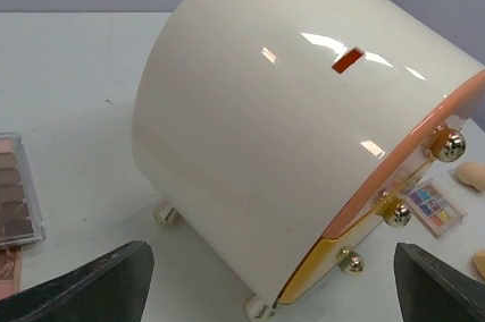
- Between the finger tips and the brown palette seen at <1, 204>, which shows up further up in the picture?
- the brown palette seen at <1, 204>
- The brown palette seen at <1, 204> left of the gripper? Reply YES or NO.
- YES
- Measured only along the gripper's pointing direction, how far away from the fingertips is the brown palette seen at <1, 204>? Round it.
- 6 inches
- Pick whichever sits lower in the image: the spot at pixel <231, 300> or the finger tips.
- the spot at pixel <231, 300>
